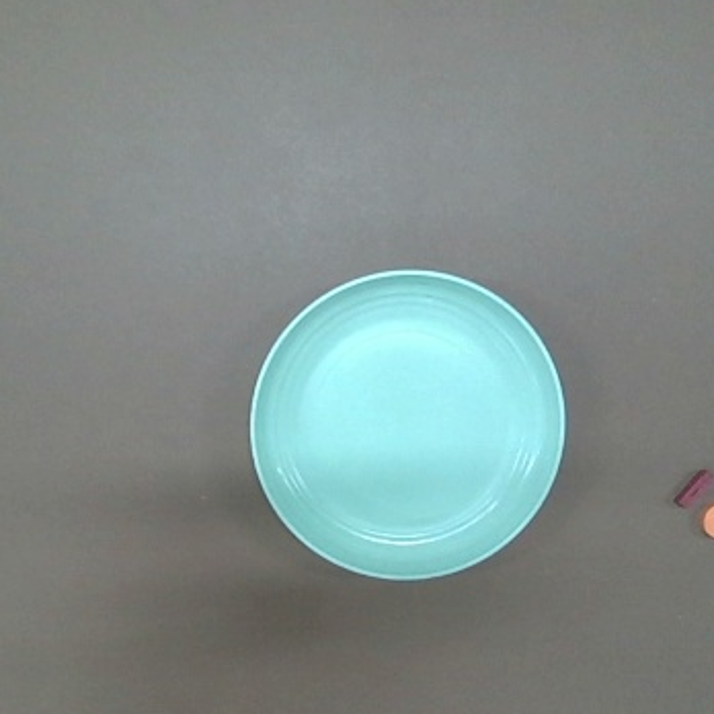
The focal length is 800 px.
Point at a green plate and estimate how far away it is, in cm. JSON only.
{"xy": [409, 429], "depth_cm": 51.8}
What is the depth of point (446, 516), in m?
0.526
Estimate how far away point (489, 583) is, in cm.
54.1
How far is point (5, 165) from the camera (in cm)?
50.0
